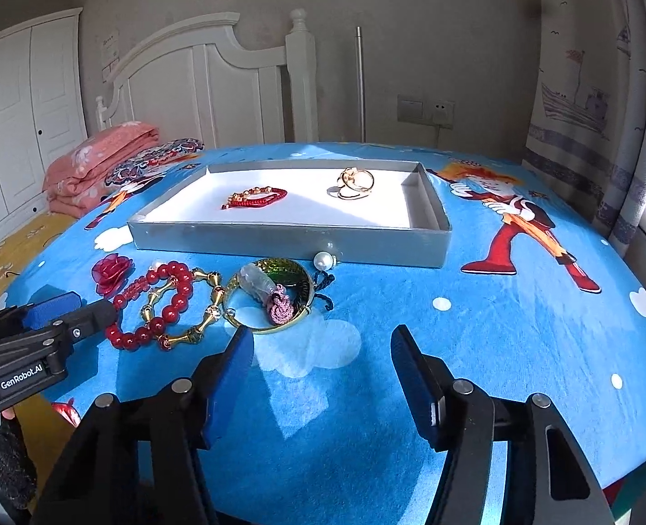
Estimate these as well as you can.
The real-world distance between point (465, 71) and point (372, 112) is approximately 13.0 inches.
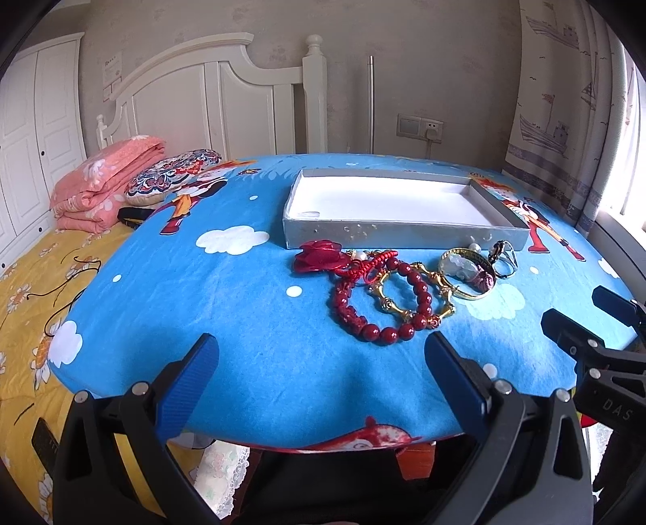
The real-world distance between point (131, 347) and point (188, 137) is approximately 44.3 inches.
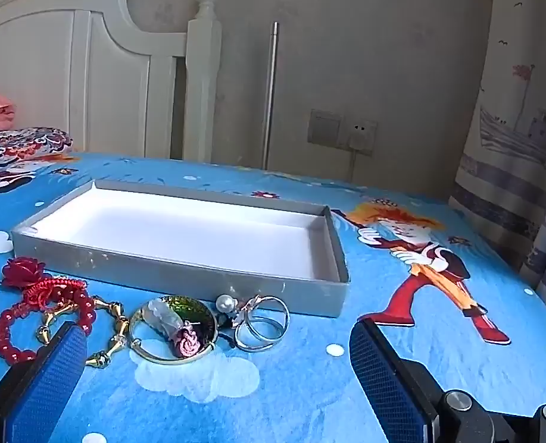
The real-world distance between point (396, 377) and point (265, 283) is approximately 7.3 inches.
